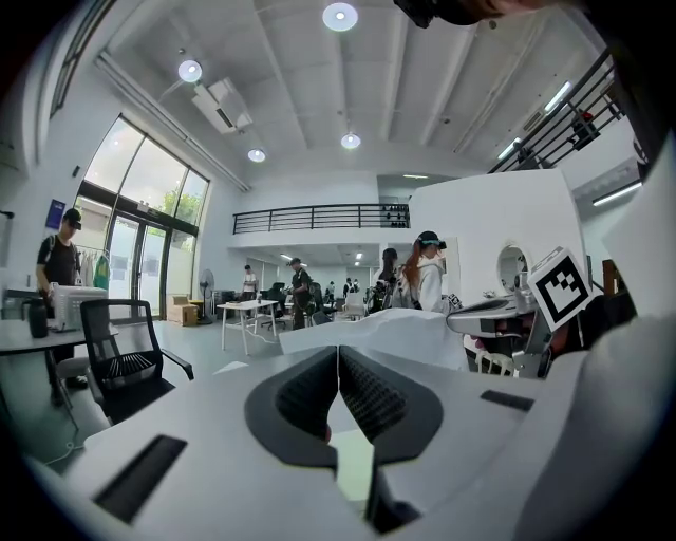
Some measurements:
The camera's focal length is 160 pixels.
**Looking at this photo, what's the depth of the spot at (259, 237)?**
about 563.5cm

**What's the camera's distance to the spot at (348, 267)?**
about 844.8cm

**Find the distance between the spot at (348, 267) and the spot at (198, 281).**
about 662.8cm

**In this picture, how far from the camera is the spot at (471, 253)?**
about 227.2cm

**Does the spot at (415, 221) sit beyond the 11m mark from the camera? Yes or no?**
no

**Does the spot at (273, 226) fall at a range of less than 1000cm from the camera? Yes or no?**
yes

